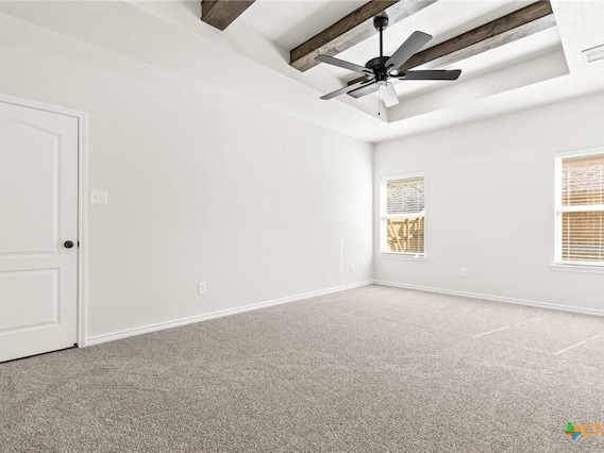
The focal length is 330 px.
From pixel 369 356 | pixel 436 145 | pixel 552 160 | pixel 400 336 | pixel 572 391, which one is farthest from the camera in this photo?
pixel 436 145

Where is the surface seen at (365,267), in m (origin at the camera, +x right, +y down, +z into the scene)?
(1.16, 0.74, 6.04)

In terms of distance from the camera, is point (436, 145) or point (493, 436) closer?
point (493, 436)

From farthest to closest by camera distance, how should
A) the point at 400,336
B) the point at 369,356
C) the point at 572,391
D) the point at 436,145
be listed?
the point at 436,145
the point at 400,336
the point at 369,356
the point at 572,391

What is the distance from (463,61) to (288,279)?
3501 millimetres

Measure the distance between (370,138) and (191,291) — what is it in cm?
395

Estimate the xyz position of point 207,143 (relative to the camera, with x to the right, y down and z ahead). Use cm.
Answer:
(-109, -97, 392)

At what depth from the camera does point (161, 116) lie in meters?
3.55

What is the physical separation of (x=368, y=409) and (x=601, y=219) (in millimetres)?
4005

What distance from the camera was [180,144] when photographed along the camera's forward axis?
145 inches

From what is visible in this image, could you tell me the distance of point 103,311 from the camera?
3172 mm

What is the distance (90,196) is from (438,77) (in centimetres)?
332

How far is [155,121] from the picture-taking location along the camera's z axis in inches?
138

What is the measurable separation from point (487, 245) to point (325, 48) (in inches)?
138

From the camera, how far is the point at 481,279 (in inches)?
190

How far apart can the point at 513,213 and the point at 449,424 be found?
3.72 m

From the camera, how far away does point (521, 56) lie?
3654 mm

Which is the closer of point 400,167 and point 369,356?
point 369,356

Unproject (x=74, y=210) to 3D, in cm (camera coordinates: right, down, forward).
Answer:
(-201, -15, 304)

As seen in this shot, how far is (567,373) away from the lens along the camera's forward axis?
2.34 m

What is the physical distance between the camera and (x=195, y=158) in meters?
3.82

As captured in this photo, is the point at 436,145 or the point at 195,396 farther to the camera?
the point at 436,145

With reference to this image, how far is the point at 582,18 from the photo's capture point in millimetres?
2547
